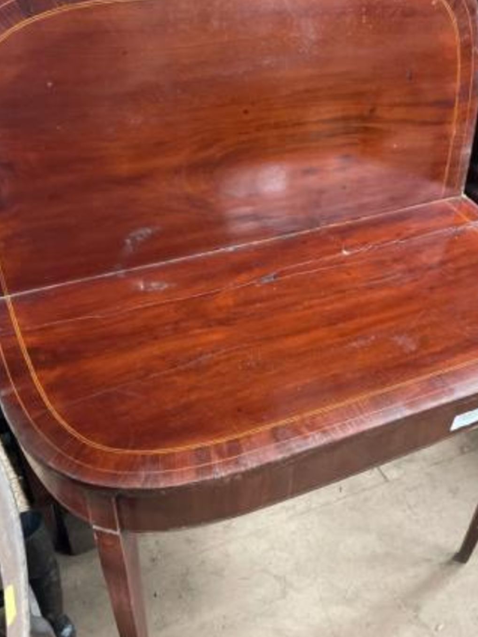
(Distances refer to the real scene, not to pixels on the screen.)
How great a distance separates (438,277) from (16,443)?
723 mm

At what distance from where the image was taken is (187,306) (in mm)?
972

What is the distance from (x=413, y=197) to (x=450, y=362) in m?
0.39

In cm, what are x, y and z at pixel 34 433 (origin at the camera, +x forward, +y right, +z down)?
(80, -23, 13)

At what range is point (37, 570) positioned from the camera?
104cm

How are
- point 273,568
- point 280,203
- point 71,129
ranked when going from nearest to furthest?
point 71,129, point 280,203, point 273,568

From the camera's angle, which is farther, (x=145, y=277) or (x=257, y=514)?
(x=257, y=514)

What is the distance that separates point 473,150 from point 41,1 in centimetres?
84

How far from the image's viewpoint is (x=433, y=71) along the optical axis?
1083 mm

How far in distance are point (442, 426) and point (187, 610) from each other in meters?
0.68

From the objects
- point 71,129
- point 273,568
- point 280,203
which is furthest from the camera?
point 273,568

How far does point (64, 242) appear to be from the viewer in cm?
96

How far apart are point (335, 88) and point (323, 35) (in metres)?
0.08

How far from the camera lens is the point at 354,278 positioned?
1.03 metres

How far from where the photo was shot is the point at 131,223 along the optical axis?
100 cm

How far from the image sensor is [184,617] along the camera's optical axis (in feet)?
4.26

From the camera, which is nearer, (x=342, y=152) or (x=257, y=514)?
(x=342, y=152)

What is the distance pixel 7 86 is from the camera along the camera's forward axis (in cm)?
85

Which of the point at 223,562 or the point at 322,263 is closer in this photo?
the point at 322,263

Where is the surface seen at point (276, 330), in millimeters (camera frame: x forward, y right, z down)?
(939, 51, 16)

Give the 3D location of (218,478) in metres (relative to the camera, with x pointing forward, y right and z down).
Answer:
(0.77, -0.02, 0.18)

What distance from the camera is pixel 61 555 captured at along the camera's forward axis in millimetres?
1392

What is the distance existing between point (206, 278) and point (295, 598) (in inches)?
27.1
